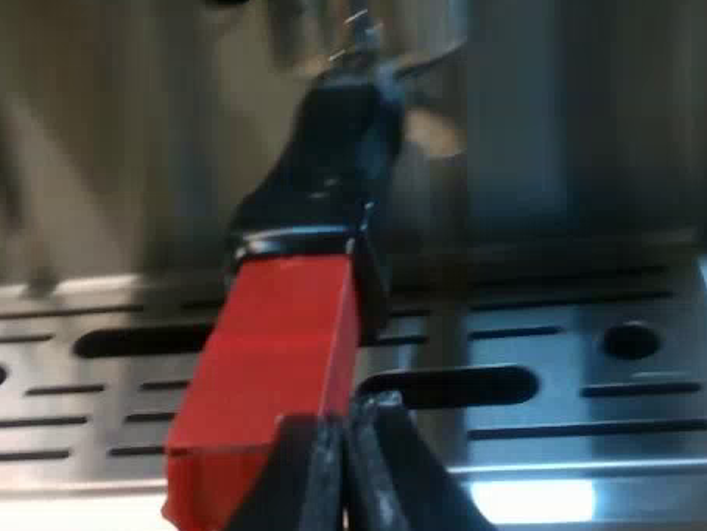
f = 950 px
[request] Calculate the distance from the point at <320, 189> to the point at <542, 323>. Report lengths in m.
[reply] 0.138 metres
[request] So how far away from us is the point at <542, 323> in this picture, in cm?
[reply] 31.1 centimetres
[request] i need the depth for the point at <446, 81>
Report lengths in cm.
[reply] 31.9 centimetres
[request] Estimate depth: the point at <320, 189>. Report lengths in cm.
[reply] 19.5 centimetres
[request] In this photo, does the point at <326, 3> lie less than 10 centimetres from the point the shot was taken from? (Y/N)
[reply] N
